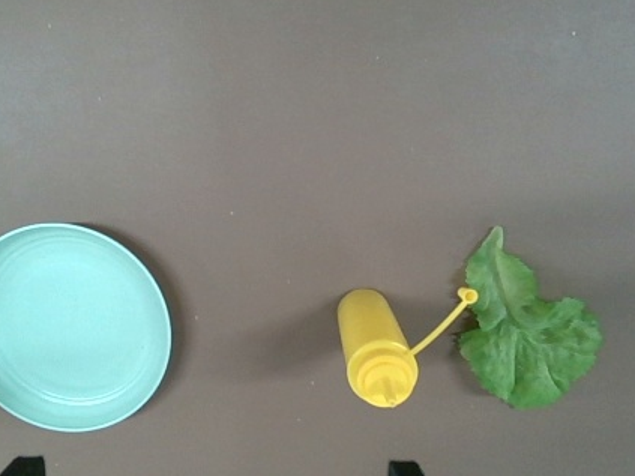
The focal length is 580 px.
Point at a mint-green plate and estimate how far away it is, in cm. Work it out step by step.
Pixel: (62, 313)
Opposite edges: (63, 224), (63, 430)
Apparent size = 430 − 224 = 206 px
Physical size ≈ 19.6 cm
Distance = focal length × physical size ÷ apparent size = 580 × 19.6 ÷ 206 = 55.2 cm
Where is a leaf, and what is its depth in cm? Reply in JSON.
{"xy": [532, 346], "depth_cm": 51.7}
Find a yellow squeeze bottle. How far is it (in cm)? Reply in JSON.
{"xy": [379, 353], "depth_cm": 38.7}
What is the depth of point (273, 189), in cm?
50.8
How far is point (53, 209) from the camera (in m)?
0.52
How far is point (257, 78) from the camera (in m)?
0.49
